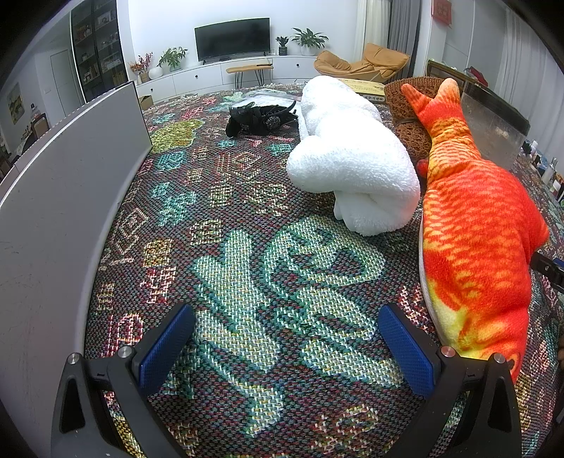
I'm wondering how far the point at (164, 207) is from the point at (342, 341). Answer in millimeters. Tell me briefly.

The point at (342, 341) and the point at (164, 207) are 163 millimeters apart.

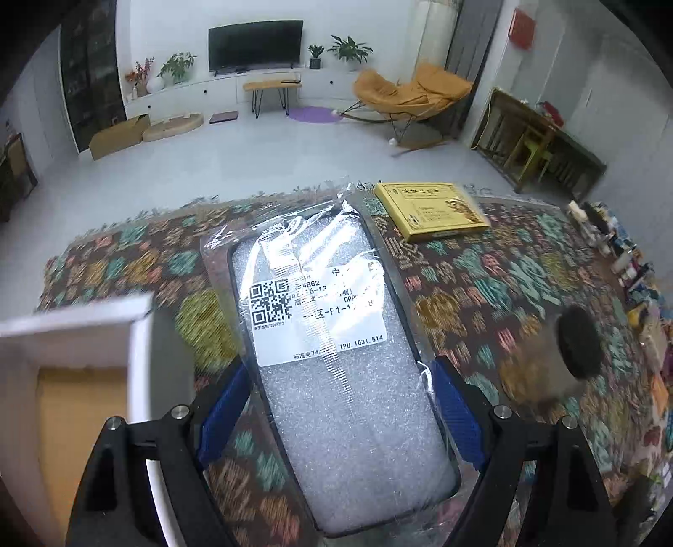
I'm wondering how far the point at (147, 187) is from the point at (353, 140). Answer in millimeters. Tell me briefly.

The point at (353, 140) and the point at (147, 187) are 1492 millimeters apart.

